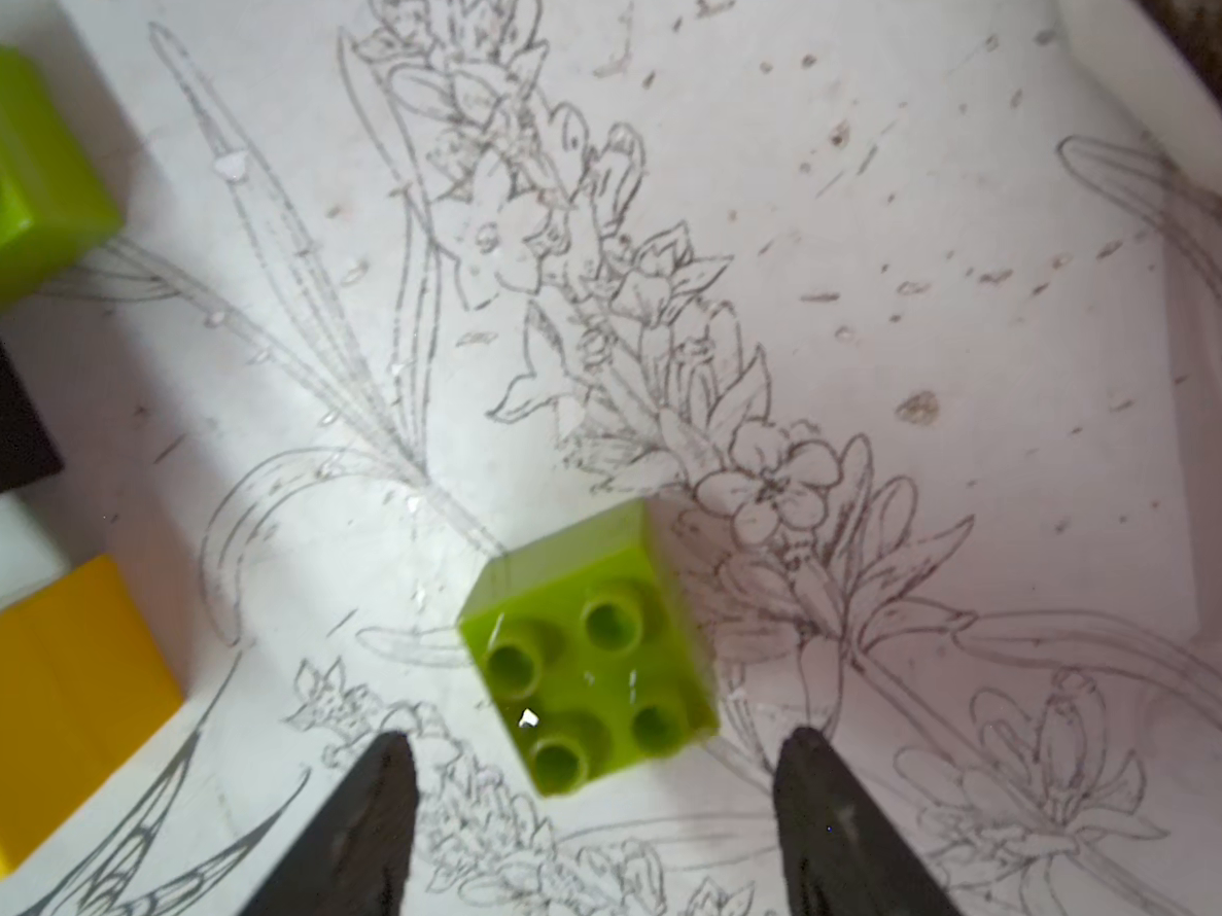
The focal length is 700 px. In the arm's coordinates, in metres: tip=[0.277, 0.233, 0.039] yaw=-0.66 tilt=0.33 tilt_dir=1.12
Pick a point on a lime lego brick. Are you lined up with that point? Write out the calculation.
Lime lego brick: at (581, 632)
Where the gripper would land: (603, 728)
Error right in the picture ~ -0.003 m
Error up in the picture ~ 0.015 m
Picture right, in the arm's axes = (cos(yaw), sin(yaw)) = (cos(-0.66), sin(-0.66)) = (0.790, -0.613)
Picture up, in the arm's axes = (-sin(yaw), cos(yaw)) = (0.613, 0.790)
Move = error right * picture right + error up * picture up = -0.003 * (0.790, -0.613) + 0.015 * (0.613, 0.790) = (0.007, 0.014) m
Goal = tip + move = (0.277, 0.233) + (0.007, 0.014) = (0.284, 0.247) m
Distance to move = sqrt(0.007**2 + 0.014**2) = 0.016 m
Lined up (within 0.02 m)? 0.016 < 0.02, so yes
